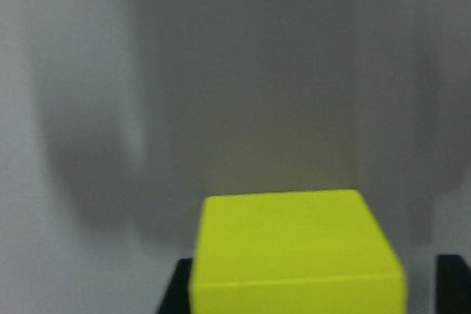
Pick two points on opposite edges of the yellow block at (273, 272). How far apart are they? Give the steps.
True size ≈ 4.9 cm
Edges: (191, 272), (402, 272)
Size in pixels = 402 − 191 = 211 px
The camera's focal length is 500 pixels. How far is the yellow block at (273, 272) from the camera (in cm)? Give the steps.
Depth = focal length × true size / size in pixels = 500 × 4.9 / 211 = 11.6 cm
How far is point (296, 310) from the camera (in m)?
0.112
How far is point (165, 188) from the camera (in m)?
0.159
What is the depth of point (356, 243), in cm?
12.7
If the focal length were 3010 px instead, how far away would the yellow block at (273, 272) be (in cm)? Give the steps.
Depth = focal length × true size / size in pixels = 3010 × 4.9 / 211 = 69.9 cm
